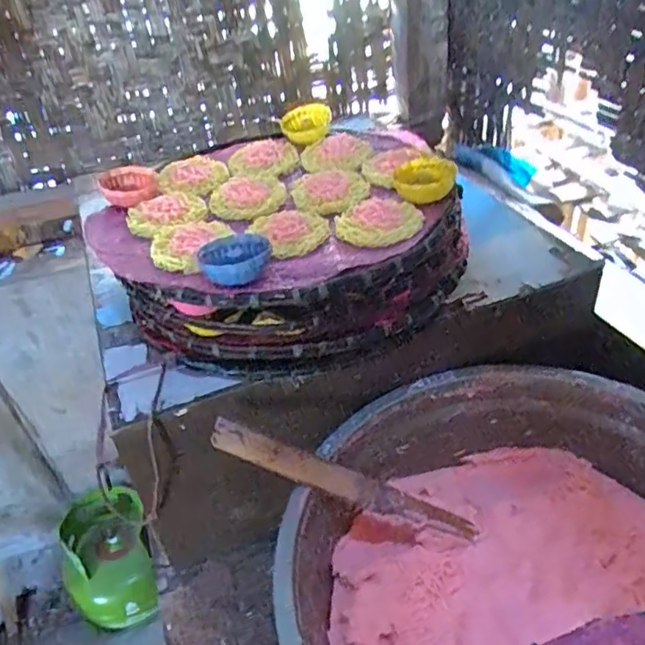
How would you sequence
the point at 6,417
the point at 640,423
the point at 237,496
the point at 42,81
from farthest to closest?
the point at 6,417 → the point at 42,81 → the point at 237,496 → the point at 640,423

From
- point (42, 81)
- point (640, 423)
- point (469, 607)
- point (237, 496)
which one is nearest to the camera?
point (469, 607)

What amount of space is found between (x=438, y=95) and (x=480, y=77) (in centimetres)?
11.6

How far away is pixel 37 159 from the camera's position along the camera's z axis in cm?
119.2

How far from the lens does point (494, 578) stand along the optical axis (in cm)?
51.5

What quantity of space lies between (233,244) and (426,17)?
836mm

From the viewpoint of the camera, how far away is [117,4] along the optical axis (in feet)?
3.339

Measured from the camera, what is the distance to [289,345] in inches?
19.87

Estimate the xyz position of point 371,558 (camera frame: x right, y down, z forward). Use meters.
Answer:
(0.046, 0.224, 0.556)

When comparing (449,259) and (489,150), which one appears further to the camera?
(489,150)

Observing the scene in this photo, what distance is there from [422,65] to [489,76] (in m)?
0.160

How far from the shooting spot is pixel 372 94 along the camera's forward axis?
1250 mm

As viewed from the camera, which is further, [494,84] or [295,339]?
[494,84]

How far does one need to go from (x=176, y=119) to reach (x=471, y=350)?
33.67 inches

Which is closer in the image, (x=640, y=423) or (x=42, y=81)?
(x=640, y=423)

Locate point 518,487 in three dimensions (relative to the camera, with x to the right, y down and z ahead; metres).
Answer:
(0.201, 0.169, 0.600)

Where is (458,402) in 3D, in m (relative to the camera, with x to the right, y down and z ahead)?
(0.142, 0.083, 0.610)

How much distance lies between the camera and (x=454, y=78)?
1.162 metres

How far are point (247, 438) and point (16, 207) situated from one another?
90.6cm

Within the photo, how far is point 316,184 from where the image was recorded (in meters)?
0.603

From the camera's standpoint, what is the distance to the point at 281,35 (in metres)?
1.127

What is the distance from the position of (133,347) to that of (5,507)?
1.110 meters

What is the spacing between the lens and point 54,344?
1.226 meters
